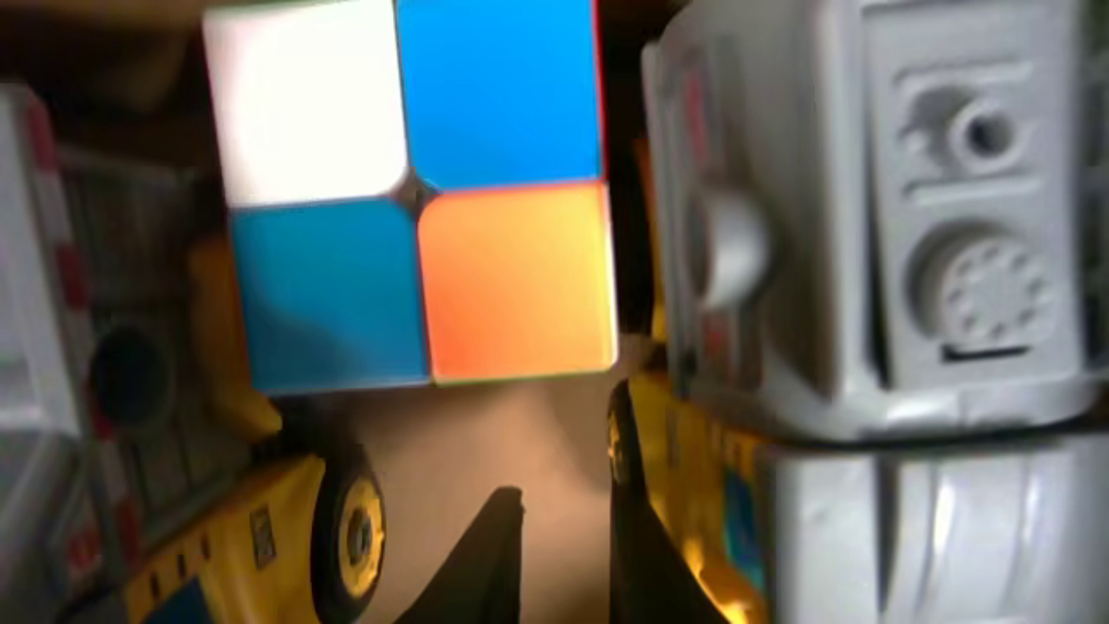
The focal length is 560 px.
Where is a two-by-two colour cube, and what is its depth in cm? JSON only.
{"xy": [409, 110], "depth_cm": 7.1}
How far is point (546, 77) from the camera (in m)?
0.071
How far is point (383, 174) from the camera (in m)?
0.072
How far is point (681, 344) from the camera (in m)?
0.076
